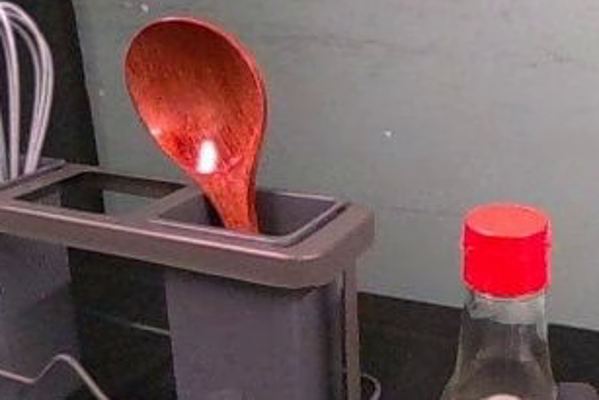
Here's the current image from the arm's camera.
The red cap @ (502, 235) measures 2.7 cm across.
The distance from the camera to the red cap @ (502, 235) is 24.9 cm.
